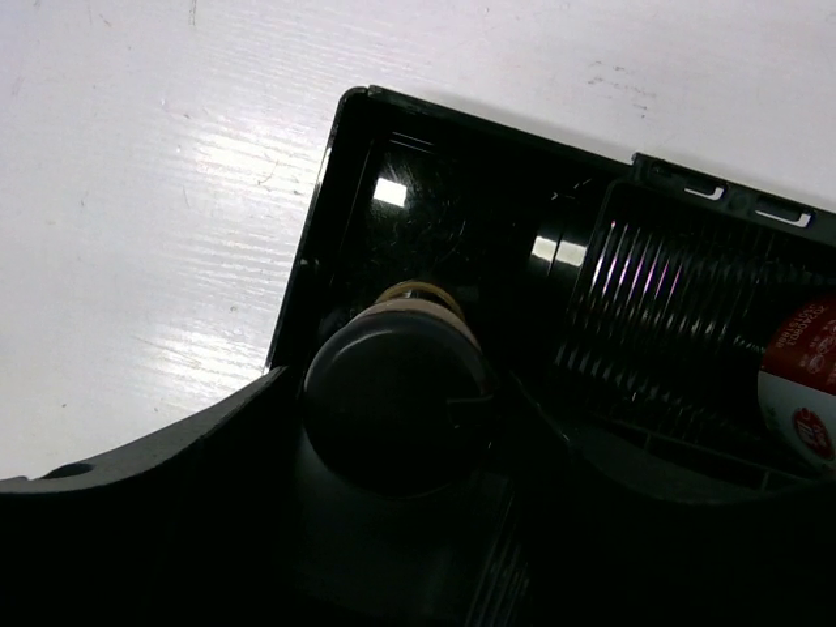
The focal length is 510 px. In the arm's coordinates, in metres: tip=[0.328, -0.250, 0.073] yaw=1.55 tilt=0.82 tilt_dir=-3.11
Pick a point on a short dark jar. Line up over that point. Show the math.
Short dark jar: at (392, 392)
Going straight down, the gripper lands at: (395, 377)
Gap right in the picture: about 0.004 m
Gap up in the picture: about 0.005 m (as if seen from straight overhead; perspective puts the point's pixel below the landing spot)
Picture right, in the arm's axes = (cos(yaw), sin(yaw)) = (cos(1.55), sin(1.55)) = (0.021, 1.000)
Picture up, in the arm's axes = (-sin(yaw), cos(yaw)) = (-1.000, 0.021)
Move = gap right * picture right + gap up * picture up = 0.004 * (0.021, 1.000) + 0.005 * (-1.000, 0.021) = (-0.005, 0.004) m
Target = tip + move = (0.328, -0.250) + (-0.005, 0.004) = (0.323, -0.246) m
Distance to move = sqrt((-0.005)^2 + 0.004^2) = 0.006 m
Lined up already (within 0.02 m)? 0.006 < 0.02, so yes
